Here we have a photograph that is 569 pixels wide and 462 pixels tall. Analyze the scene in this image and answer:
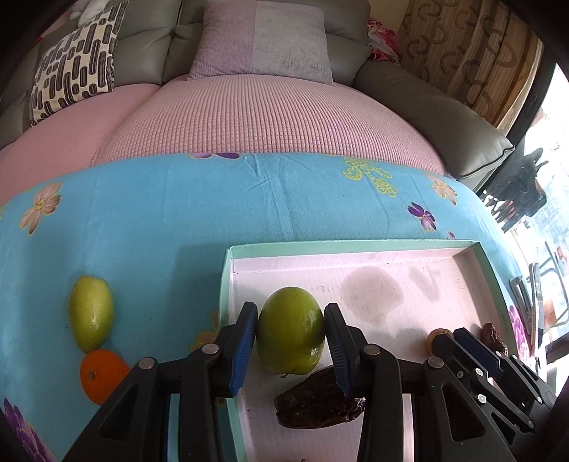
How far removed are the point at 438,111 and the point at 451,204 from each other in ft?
1.189

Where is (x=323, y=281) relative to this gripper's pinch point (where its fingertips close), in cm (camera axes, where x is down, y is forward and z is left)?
(-1.1, 3.0, -2.7)

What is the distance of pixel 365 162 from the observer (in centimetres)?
27.4

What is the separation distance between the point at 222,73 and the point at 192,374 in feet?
2.008

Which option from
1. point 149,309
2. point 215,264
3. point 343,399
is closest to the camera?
point 343,399

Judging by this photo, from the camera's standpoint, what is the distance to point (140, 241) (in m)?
0.147

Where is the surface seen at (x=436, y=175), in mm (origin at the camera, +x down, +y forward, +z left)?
(-145, 331, -285)

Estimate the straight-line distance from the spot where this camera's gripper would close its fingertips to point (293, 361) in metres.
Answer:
0.039

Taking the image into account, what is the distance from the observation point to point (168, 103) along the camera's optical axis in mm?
292

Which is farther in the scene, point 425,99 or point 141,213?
point 425,99

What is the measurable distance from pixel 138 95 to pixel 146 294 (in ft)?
2.072

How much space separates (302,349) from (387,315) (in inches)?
3.59

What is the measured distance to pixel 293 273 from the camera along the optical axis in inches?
6.23

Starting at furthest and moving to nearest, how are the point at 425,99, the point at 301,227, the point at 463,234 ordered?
the point at 425,99, the point at 463,234, the point at 301,227

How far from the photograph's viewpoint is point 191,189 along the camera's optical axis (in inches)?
7.22

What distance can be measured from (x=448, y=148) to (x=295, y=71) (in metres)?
0.445

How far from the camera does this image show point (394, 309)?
0.521 ft

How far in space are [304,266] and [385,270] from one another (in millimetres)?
76

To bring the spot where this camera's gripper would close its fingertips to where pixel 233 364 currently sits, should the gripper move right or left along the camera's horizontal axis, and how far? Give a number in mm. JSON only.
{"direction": "left", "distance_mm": 20}

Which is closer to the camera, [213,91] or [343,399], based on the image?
[343,399]

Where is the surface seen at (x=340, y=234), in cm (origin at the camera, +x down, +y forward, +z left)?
(-1.4, 18.9, -4.6)

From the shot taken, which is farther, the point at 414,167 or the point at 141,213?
the point at 414,167

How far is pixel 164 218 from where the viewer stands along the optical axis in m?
0.162

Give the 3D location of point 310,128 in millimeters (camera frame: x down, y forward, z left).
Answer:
(-189, 300, -34)

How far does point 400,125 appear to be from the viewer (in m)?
0.410

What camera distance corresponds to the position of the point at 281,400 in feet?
0.317

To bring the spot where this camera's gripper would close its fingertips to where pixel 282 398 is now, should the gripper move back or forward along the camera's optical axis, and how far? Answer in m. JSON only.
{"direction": "back", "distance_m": 0.033}
